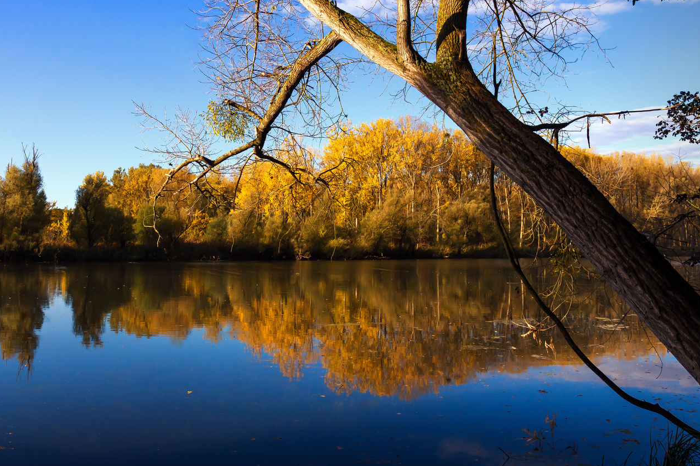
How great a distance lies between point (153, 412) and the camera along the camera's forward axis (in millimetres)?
5903

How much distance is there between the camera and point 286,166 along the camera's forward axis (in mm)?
5545

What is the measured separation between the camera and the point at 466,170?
1653 cm

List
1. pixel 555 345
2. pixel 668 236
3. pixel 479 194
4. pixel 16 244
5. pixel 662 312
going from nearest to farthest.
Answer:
1. pixel 662 312
2. pixel 668 236
3. pixel 555 345
4. pixel 479 194
5. pixel 16 244

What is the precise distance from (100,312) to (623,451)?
36.9 ft

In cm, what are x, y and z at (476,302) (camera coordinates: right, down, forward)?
(322, 177, 1457)

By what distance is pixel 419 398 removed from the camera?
6.43 m

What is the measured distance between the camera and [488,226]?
1338 inches

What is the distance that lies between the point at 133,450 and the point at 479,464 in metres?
2.94

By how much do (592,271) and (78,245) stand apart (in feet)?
113

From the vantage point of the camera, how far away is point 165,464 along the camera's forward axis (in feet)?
15.0

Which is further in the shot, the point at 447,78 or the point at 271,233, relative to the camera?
the point at 271,233

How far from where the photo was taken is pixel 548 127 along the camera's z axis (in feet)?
12.4

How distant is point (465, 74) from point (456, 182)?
26.1 metres

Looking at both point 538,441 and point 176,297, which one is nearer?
point 538,441

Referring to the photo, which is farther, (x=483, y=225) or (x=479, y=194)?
(x=483, y=225)

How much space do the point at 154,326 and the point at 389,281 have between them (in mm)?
11208

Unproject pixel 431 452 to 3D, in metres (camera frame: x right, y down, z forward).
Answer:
(0.69, 1.88, 4.90)

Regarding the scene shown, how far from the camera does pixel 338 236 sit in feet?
108

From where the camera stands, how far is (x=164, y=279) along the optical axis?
21.2 metres

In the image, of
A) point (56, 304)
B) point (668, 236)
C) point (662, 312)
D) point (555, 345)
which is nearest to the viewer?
point (662, 312)

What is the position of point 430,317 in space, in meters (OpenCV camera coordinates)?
(1.69, 1.79, 12.04)

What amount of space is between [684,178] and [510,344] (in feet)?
15.0
